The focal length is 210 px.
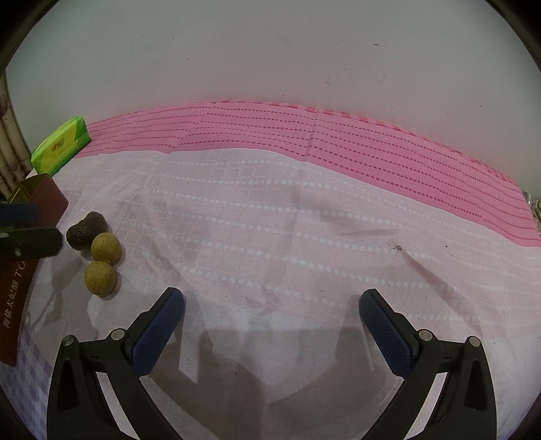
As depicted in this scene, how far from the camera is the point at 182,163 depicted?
0.607 feet

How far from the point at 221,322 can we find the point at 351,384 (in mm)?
78

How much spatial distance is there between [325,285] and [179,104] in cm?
35.5

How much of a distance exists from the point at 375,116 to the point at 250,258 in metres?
0.275

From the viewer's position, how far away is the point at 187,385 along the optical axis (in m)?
0.080

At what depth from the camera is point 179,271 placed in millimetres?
120

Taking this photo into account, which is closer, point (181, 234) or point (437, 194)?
point (181, 234)

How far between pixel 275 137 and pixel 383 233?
14.8cm

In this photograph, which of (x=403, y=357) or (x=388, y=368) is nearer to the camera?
(x=403, y=357)

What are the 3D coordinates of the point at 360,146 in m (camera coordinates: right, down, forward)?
(0.101, -0.095, 0.207)

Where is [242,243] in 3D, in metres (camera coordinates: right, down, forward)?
(-0.018, 0.009, 0.132)

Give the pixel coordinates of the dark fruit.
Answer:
[87, 231]

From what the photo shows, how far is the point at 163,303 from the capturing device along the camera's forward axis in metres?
0.083

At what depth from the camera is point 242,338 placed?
0.098 meters

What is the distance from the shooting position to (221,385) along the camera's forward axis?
8.2cm

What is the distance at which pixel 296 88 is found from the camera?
0.807 ft

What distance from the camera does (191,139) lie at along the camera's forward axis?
21.2cm

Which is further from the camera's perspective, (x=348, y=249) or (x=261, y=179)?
(x=261, y=179)
